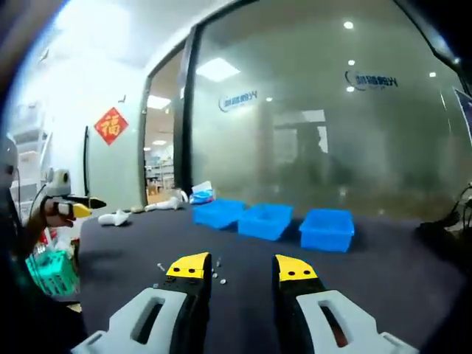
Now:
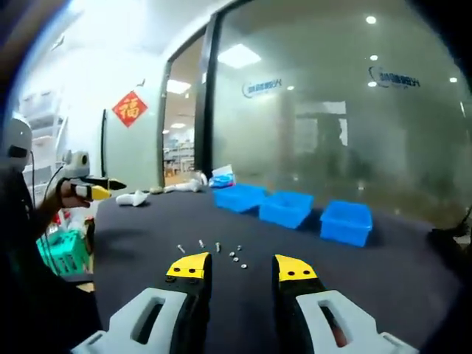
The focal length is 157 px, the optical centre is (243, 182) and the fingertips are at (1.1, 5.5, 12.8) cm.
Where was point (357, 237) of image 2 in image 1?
[339, 244]
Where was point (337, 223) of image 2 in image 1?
[317, 232]
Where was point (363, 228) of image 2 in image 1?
[346, 234]
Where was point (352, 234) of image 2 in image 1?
[334, 241]
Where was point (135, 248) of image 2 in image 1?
[118, 268]
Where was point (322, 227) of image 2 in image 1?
[302, 237]
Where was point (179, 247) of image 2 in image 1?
[159, 265]
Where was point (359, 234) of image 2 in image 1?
[341, 241]
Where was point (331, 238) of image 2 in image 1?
[312, 247]
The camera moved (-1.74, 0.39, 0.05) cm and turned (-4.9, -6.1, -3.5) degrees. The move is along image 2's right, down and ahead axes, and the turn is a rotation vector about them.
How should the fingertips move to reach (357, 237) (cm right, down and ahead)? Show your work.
Match in image 1: (339, 244)
Lens distortion: too large to triangulate
Depth by eye: about 24.6 cm
Right of the camera: about 23.6 cm
Down from the camera: about 11.5 cm
Offset = (right, down, depth) - fingertips = (23.6, 11.5, 24.6) - (1.1, 5.5, 12.8) = (22.5, 6.0, 11.8) cm
Is that point where the fingertips would close? no
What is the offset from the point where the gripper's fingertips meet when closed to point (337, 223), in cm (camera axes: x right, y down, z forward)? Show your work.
Match in image 1: (317, 232)
Lens distortion: too large to triangulate
Depth by eye: about 27.5 cm
Right of the camera: about 19.5 cm
Down from the camera: about 8.7 cm
Offset = (right, down, depth) - fingertips = (19.5, 8.7, 27.5) - (1.1, 5.5, 12.8) = (18.4, 3.2, 14.7) cm
Is that point where the fingertips would close? no
